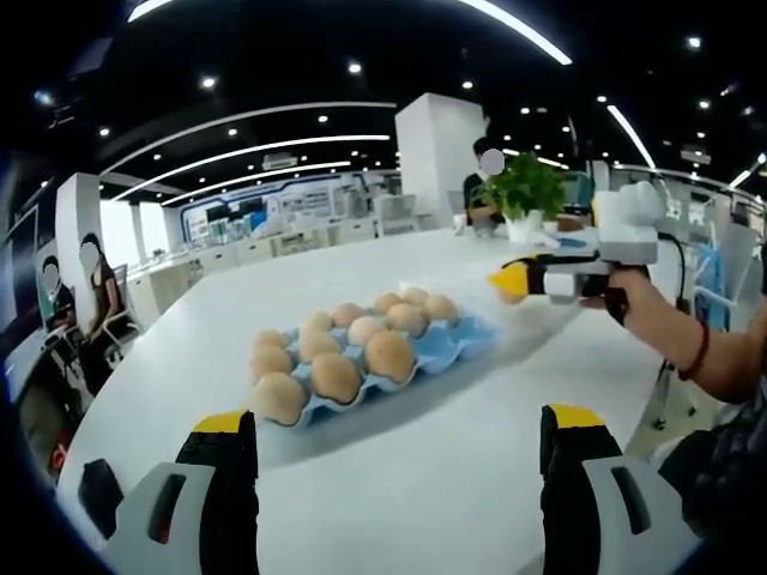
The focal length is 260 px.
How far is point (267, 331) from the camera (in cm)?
25.2
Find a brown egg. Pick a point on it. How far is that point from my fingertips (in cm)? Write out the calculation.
Where the fingertips would meet: pixel (389, 391), depth ≈ 12.4 cm
Brown egg: pixel (313, 342), depth ≈ 22.6 cm
Ahead = object depth - fingertip depth = 22.6 - 12.4 = 10.2 cm
Right of the fingertips ≈ -7.2 cm
Down from the fingertips ≈ -0.5 cm
Distance = √(ahead² + right² + down²) = √(10.2² + (-7.2)² + (-0.5)²) = 12.5 cm
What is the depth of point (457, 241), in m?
0.985
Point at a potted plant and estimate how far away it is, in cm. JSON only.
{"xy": [525, 192], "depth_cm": 71.3}
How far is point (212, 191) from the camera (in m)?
4.741
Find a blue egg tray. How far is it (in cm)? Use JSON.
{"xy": [446, 344], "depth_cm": 24.7}
